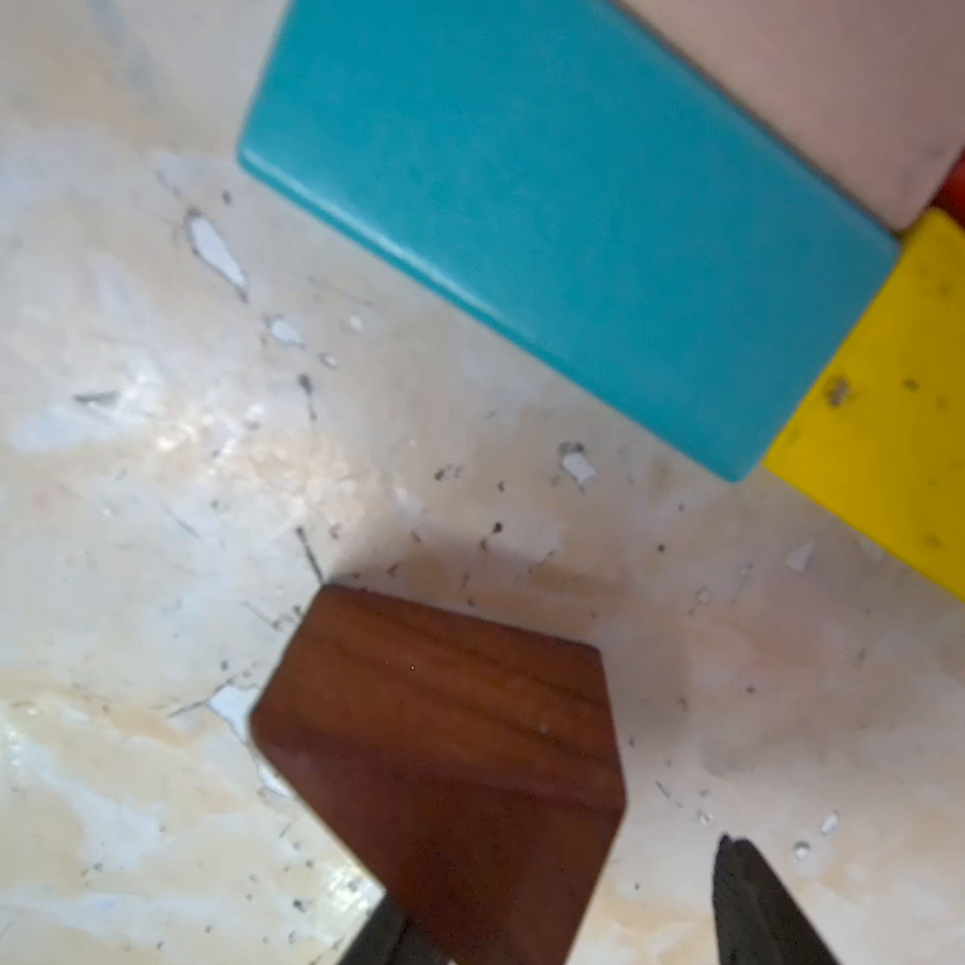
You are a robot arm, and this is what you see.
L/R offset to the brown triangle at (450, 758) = 0.016 m to the left
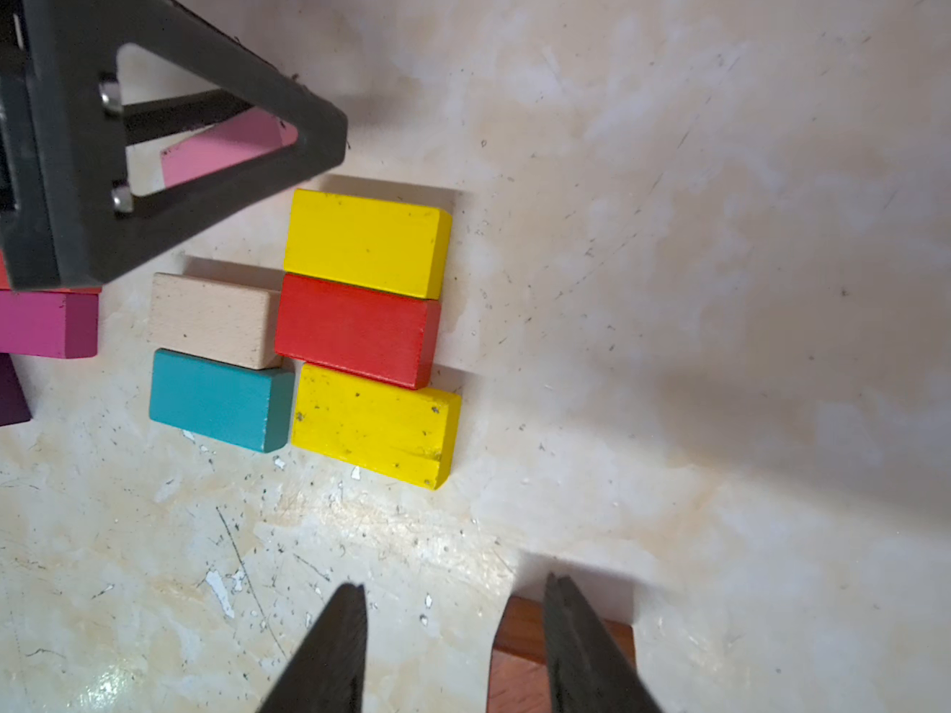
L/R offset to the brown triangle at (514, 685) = 0.018 m to the right
